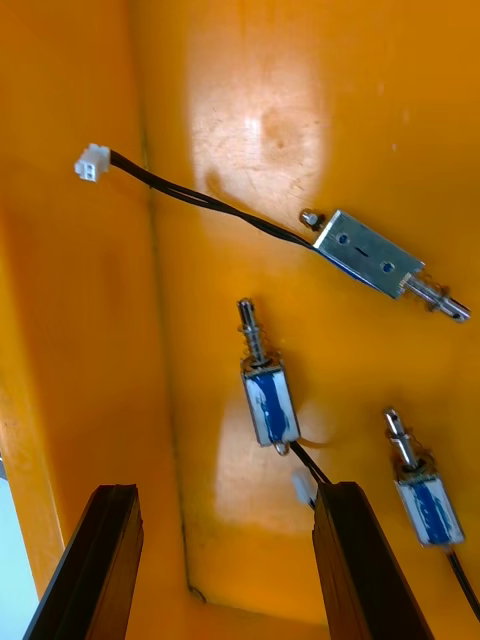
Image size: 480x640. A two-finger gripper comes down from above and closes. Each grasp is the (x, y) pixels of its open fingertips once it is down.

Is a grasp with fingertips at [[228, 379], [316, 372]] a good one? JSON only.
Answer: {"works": true}

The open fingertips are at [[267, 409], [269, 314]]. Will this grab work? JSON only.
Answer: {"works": false, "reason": "too_narrow"}

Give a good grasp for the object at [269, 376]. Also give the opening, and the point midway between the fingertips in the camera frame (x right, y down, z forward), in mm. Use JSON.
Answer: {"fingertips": [[220, 371], [320, 355]], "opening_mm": 39, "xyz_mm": [14, 20, 146]}

